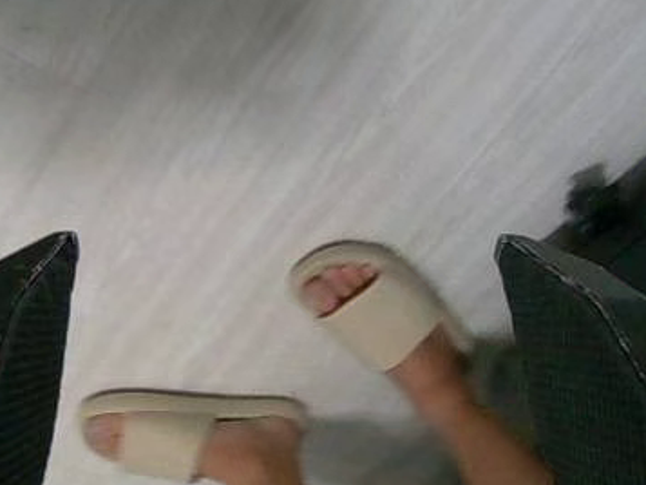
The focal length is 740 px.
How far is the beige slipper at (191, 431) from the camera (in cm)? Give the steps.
True size ~ 8.5 cm
Edge pixels: (189, 480), (193, 393)
Size in pixels = sqrt((193 - 189)**2 + (480 - 393)**2) = 87 px
Distance from the camera = focal length * true size / size in pixels = 740 * 8.5 / 87 = 72.3 cm
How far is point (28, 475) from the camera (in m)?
0.084
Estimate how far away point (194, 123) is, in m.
0.612
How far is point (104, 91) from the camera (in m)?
0.590
